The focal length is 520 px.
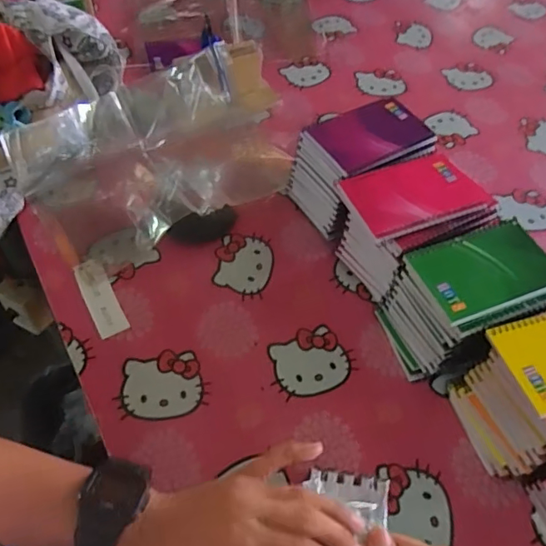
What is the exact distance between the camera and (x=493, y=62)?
0.900 metres

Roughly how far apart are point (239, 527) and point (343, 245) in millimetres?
368

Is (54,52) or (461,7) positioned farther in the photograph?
(461,7)

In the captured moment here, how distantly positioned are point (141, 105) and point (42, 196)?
0.643 ft

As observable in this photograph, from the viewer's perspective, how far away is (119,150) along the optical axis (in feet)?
2.318

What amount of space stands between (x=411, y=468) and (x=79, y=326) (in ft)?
1.204

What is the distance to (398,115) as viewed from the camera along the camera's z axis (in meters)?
0.604

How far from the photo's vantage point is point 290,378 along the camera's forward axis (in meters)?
0.533

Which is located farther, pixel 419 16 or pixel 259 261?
pixel 419 16

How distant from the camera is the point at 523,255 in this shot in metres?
0.486

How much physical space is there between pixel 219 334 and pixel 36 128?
352mm

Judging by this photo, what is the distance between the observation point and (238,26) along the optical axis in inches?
36.77

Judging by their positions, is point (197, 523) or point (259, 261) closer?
point (197, 523)

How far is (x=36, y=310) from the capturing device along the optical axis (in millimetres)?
1076

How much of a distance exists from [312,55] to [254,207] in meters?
0.370

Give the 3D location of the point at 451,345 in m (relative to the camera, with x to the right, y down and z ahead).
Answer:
(0.163, 0.067, 0.473)

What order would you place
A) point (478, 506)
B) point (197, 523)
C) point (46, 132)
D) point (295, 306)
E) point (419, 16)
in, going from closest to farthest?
point (197, 523) < point (478, 506) < point (295, 306) < point (46, 132) < point (419, 16)

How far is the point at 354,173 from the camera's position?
0.552m

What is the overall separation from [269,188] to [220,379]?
0.266m

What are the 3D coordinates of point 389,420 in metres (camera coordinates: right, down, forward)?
(0.116, 0.146, 0.512)

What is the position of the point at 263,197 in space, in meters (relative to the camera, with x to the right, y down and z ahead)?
(-0.012, -0.097, 0.666)

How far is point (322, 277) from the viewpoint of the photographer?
24.09 inches

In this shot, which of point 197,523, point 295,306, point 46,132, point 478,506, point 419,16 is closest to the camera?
point 197,523
